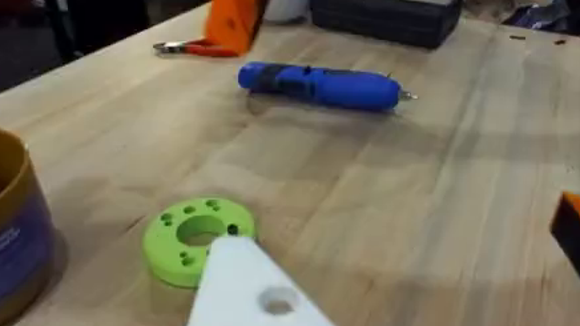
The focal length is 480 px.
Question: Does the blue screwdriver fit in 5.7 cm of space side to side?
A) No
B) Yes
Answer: B

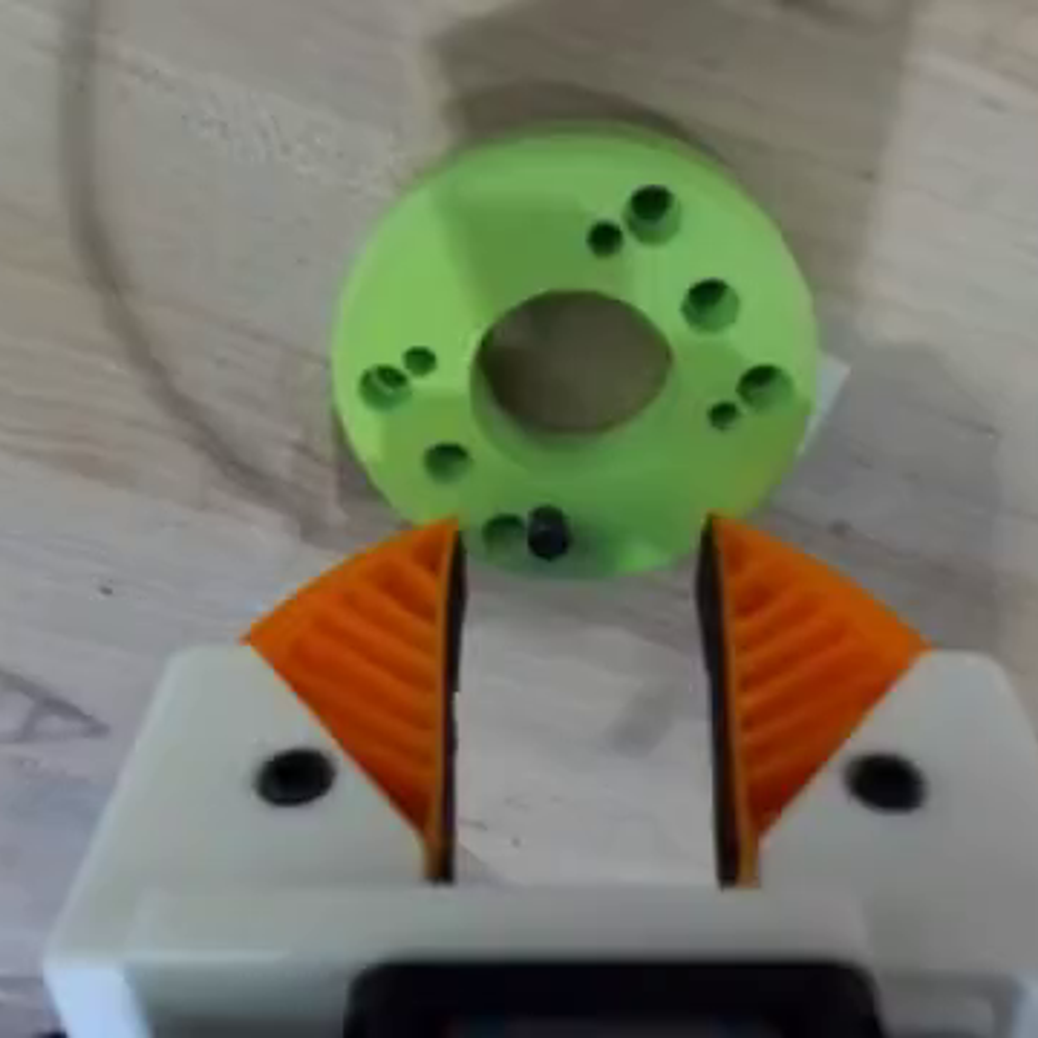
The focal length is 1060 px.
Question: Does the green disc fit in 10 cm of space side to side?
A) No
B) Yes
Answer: B

